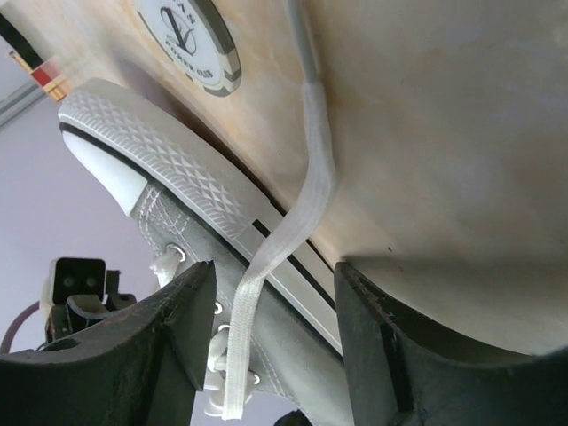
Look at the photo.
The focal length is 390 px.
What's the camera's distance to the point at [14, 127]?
around 77.1 cm

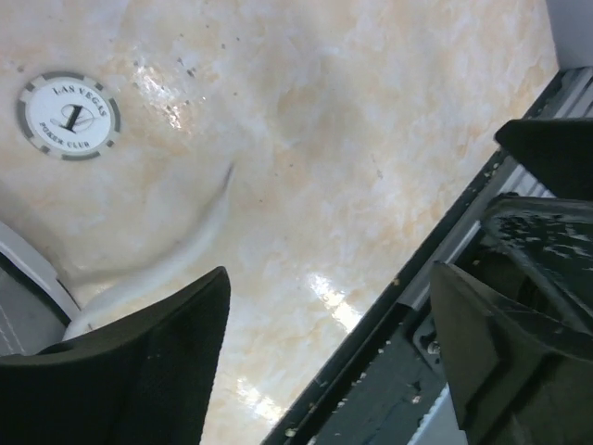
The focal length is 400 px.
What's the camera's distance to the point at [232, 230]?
around 25.0 cm

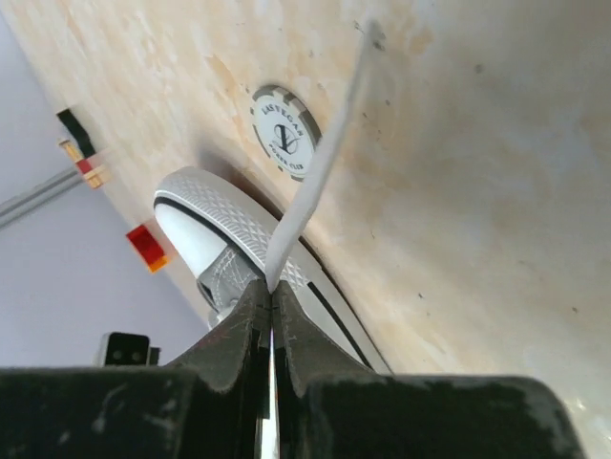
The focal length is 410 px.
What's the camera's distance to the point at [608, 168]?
around 8.2 cm

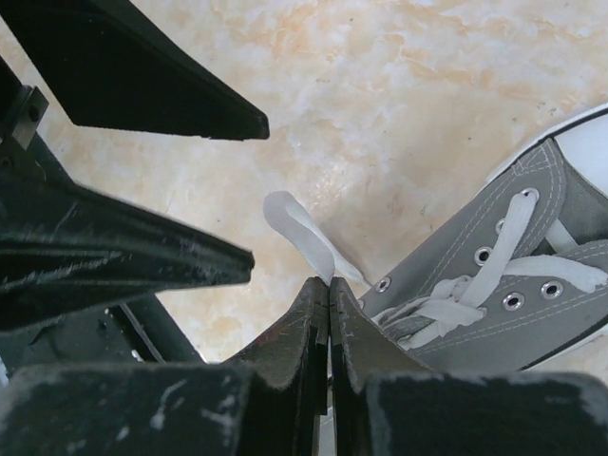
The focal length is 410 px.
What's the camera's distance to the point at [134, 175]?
around 34.7 cm

